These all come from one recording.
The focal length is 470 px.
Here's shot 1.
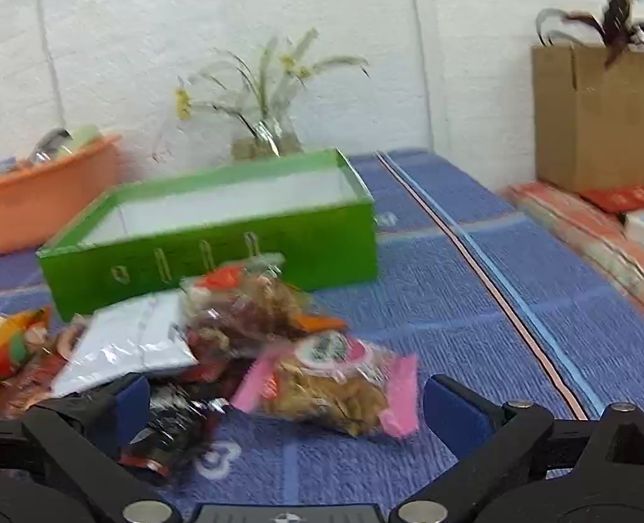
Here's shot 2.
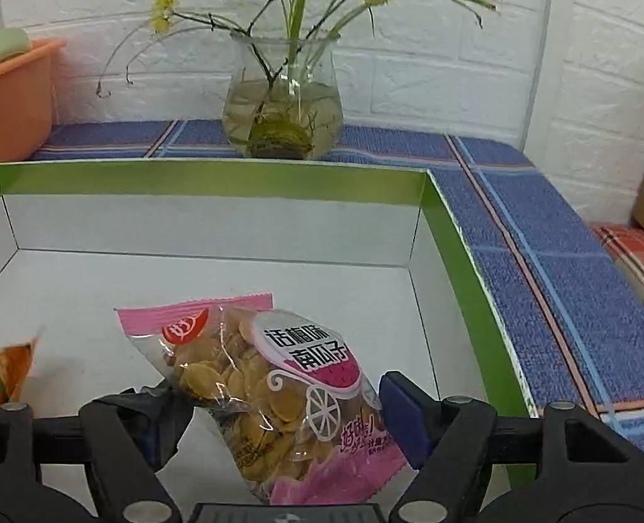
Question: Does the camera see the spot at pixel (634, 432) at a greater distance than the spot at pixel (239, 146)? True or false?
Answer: False

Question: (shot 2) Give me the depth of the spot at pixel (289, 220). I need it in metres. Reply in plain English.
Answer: It's roughly 0.277 meters from the lens.

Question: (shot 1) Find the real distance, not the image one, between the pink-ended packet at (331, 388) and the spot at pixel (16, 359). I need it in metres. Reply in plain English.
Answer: Somewhere around 0.210 meters.

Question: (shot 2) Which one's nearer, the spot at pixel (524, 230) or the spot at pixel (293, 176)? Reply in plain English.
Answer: The spot at pixel (293, 176) is closer to the camera.

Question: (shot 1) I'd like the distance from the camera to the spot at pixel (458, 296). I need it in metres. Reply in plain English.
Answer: Around 0.339 meters.

